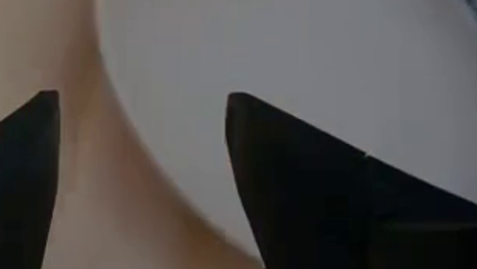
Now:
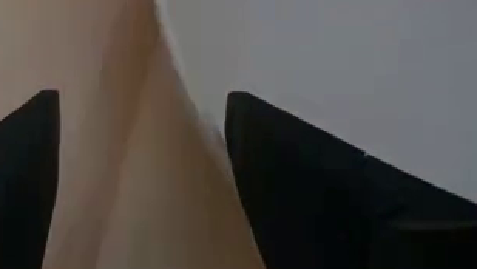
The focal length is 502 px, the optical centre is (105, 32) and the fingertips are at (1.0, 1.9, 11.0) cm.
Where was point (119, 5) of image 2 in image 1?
[69, 38]
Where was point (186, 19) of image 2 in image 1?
[120, 49]
